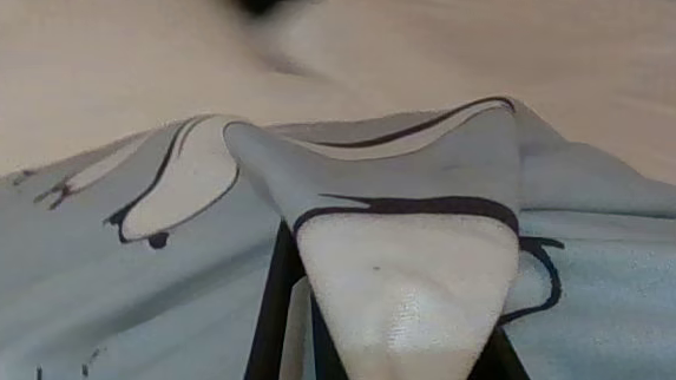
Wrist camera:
<question>Tell me how far into the scene the spot at (202, 24) sits, measured from the camera. [cm] Return JSON.</question>
<answer>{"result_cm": 100.7}</answer>
<question>Report the depth value at the spot at (380, 103). [cm] Return JSON.</question>
<answer>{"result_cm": 91.1}</answer>
<question>From the camera, how far is the spot at (202, 86) in cm? Return JSON.</question>
<answer>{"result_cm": 94.8}</answer>
<question>The spot at (202, 24) is how far from the spot at (33, 141) in cm? Return JSON.</question>
<answer>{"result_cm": 26.8}</answer>
<question>Determine whether the spot at (33, 141) or the spot at (295, 51) is closer to the camera. Return JSON.</question>
<answer>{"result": "spot at (33, 141)"}</answer>
